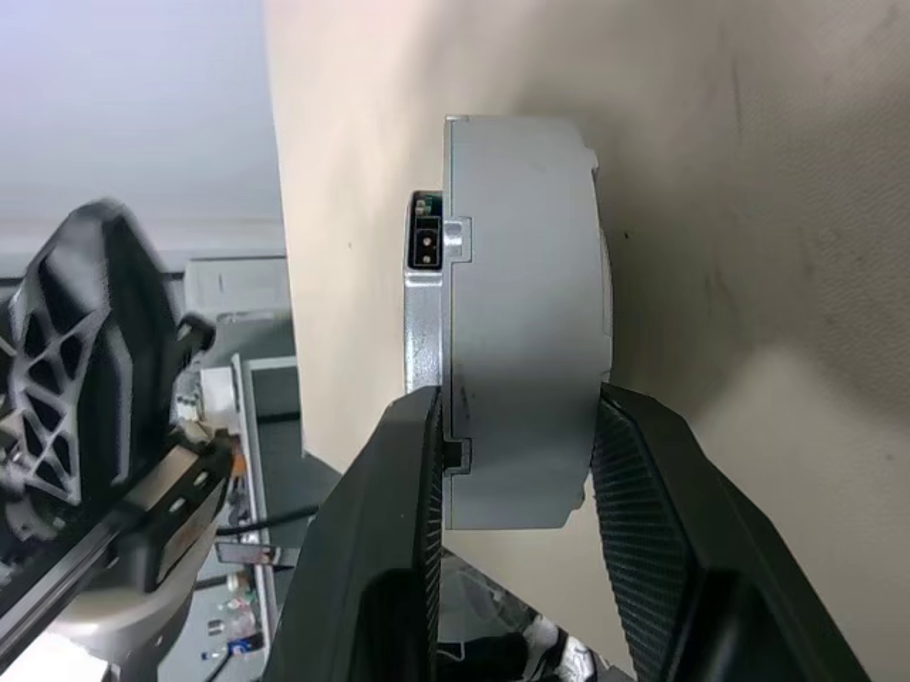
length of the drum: 0.077 m
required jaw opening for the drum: 0.035 m
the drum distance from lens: 0.087 m
